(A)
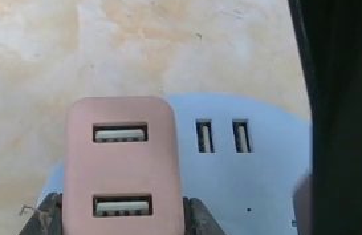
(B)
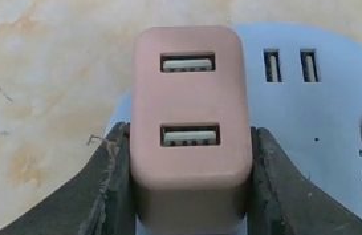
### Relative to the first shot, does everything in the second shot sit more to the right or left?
right

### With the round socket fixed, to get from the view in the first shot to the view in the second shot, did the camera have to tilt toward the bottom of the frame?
yes

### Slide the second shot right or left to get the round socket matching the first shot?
left

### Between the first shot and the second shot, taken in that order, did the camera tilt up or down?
down

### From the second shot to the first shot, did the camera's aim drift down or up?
up

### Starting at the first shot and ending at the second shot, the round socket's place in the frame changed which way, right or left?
right

